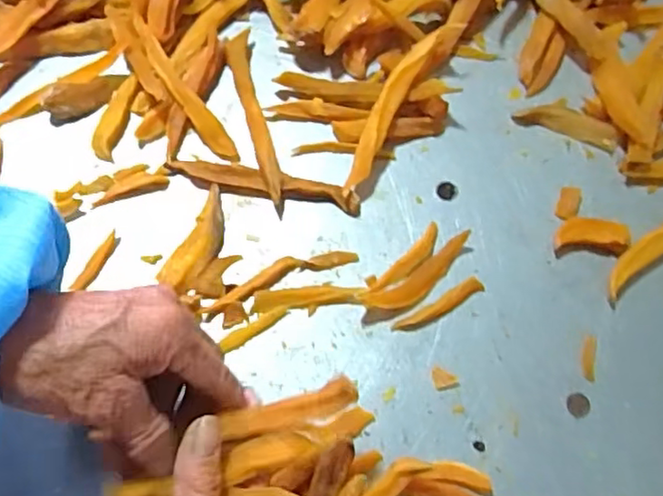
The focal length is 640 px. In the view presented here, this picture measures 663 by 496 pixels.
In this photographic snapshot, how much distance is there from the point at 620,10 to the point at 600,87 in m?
0.080

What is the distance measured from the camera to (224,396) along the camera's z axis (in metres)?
0.327

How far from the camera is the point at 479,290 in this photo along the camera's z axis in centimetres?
43.8

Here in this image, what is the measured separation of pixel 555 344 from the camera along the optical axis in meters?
0.427

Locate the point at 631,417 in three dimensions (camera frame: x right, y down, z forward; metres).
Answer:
(0.196, 0.111, 0.418)

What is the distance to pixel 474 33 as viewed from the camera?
1.690 ft

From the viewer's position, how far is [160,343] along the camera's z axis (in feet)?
0.936

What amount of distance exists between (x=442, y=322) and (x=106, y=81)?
301 mm

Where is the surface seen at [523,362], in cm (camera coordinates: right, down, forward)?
(12.7, 7.6, 42.3)

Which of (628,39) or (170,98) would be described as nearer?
(170,98)

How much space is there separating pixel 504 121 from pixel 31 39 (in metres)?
0.362

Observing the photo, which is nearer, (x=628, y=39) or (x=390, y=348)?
(x=390, y=348)

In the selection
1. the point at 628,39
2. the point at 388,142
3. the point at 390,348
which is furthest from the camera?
the point at 628,39

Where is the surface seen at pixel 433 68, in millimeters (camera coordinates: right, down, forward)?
(80, -140, 501)

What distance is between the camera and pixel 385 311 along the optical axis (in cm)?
42.6

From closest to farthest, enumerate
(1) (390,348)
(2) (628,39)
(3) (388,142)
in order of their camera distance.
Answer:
(1) (390,348) → (3) (388,142) → (2) (628,39)

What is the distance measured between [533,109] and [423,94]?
88 mm

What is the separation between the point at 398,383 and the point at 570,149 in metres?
0.221

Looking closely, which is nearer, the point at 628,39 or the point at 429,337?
the point at 429,337

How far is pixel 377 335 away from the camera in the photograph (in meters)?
0.423

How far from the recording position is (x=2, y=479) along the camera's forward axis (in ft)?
1.250

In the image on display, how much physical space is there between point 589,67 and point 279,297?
310 millimetres

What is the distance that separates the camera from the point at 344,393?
13.22 inches
